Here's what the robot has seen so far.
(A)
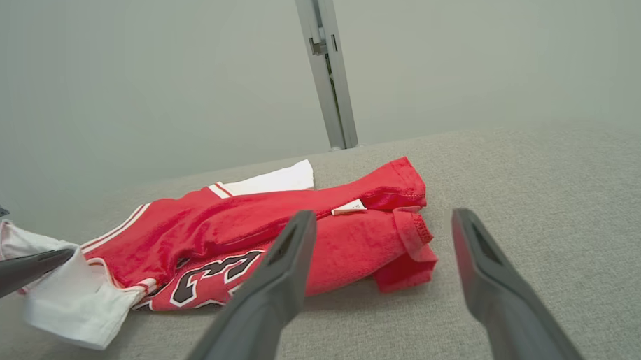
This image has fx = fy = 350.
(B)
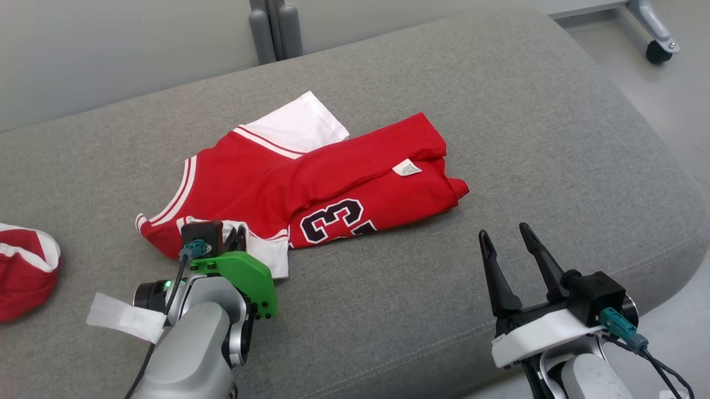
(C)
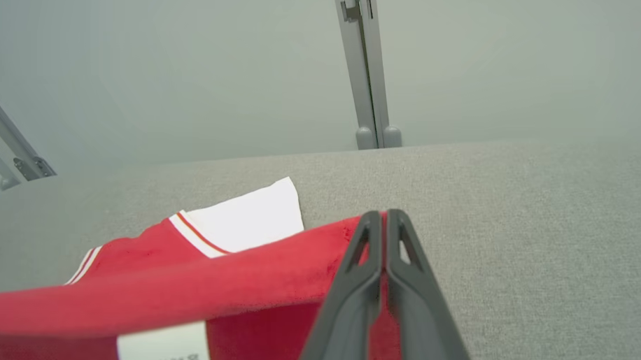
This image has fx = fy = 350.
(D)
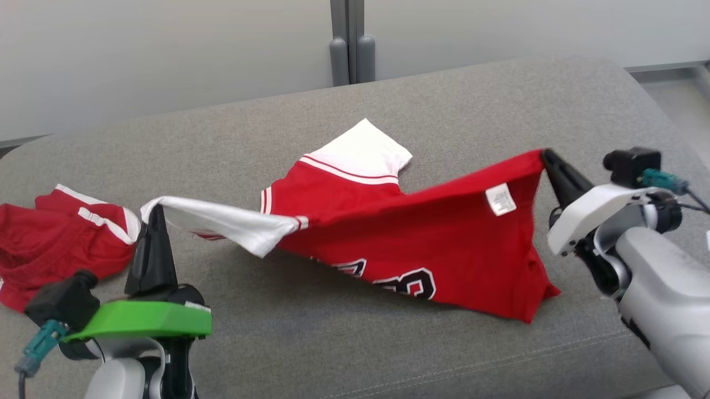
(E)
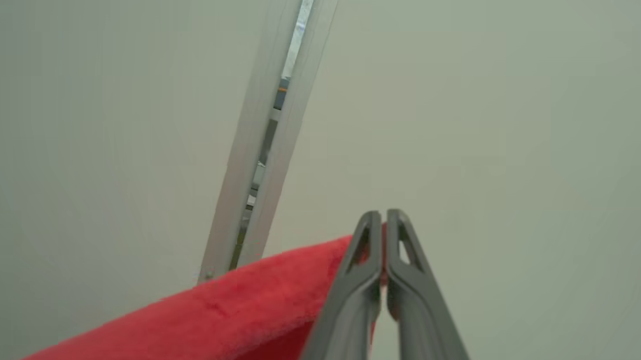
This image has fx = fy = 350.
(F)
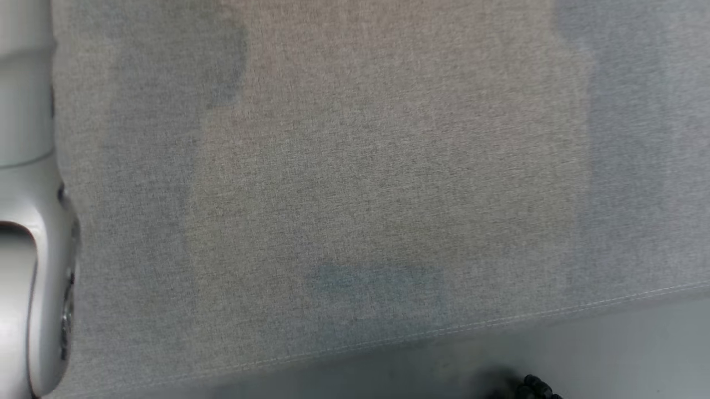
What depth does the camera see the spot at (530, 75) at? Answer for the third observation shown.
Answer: About 634 mm from the camera.
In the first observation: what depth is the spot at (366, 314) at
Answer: The camera is 246 mm from the spot at (366, 314).
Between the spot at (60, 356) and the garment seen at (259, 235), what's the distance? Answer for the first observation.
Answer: Looks like 176 mm.
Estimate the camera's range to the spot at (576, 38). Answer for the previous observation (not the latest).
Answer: 458 mm or so.
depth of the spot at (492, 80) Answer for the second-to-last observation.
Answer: Depth: 473 mm.
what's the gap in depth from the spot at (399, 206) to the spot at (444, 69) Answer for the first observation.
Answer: Approximately 485 mm.
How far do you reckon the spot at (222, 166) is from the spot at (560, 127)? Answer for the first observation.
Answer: That's roughly 781 mm.
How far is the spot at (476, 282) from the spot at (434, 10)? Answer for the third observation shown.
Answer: It's about 549 mm.
